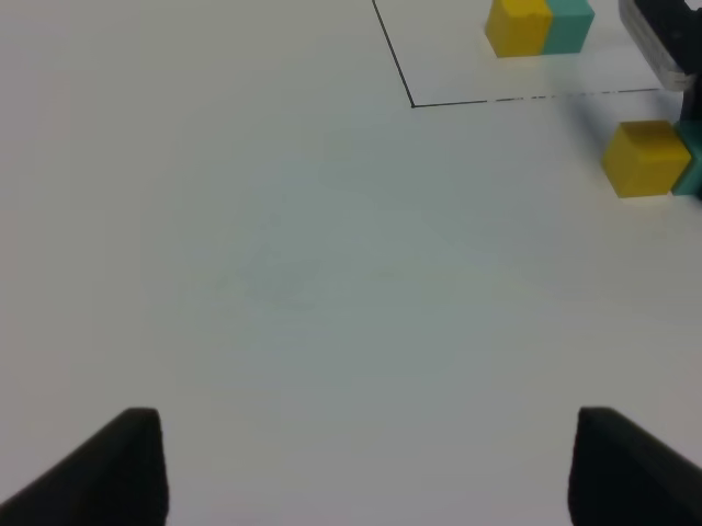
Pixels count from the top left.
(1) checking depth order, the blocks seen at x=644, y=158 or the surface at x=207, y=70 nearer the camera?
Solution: The blocks seen at x=644, y=158
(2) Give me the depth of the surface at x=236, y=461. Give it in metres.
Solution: 0.341 metres
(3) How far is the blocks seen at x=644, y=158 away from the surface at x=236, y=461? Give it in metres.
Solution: 0.325 metres
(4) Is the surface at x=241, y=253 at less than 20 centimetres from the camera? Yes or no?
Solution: No
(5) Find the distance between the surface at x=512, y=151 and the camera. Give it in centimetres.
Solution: 49.2 centimetres
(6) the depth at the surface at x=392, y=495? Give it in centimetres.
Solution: 33.5 centimetres
